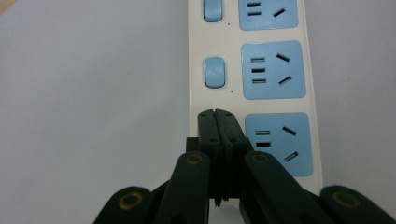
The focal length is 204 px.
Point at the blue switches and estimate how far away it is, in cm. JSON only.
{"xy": [215, 71], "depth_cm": 12.0}
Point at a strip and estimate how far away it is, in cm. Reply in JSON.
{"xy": [273, 70], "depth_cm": 11.8}
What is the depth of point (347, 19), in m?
0.151
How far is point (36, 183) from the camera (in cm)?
15.4
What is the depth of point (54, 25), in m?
0.176
